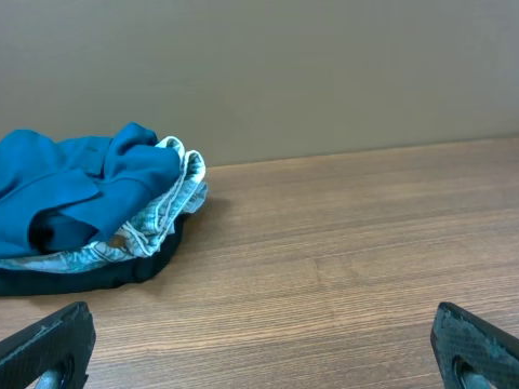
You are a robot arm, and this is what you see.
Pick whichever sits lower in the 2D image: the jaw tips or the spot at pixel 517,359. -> the spot at pixel 517,359
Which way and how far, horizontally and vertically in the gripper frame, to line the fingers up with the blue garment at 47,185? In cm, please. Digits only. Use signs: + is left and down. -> +21.5, +7.0
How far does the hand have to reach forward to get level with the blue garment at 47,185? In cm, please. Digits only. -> 24.2
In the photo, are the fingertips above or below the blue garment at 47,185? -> below
